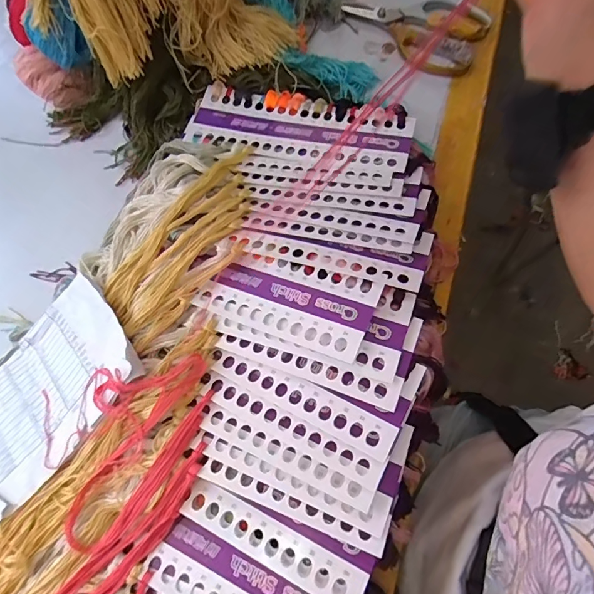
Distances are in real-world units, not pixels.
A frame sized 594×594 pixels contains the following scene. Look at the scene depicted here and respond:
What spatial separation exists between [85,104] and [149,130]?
0.338 feet

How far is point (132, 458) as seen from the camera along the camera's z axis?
13.07 inches

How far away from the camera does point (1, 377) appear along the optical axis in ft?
1.340

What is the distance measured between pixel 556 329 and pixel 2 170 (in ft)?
3.951

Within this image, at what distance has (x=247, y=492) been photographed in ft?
1.034

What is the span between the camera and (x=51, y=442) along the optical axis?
359 millimetres

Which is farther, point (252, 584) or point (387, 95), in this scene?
point (387, 95)

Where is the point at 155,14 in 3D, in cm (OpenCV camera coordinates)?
(-14.4, -28.6, 42.7)

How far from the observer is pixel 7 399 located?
0.394 metres

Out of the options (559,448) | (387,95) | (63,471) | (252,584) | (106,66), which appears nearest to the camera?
(559,448)

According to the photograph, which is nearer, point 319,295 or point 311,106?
point 319,295

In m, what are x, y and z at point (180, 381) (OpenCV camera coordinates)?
(-0.098, 0.071, 0.347)

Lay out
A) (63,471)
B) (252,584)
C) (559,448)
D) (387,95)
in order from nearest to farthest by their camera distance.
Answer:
(559,448) → (252,584) → (63,471) → (387,95)

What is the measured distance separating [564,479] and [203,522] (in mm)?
246

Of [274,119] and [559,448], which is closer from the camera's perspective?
[559,448]

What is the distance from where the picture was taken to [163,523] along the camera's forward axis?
32.3 centimetres

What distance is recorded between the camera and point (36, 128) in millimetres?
524

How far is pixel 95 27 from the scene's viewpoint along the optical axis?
42.6cm

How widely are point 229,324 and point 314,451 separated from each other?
0.130 meters

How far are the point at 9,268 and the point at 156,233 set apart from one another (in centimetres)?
19.9

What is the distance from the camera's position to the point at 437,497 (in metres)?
0.416

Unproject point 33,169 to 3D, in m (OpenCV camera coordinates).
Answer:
(-0.319, -0.154, 0.504)

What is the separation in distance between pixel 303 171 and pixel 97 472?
336 mm
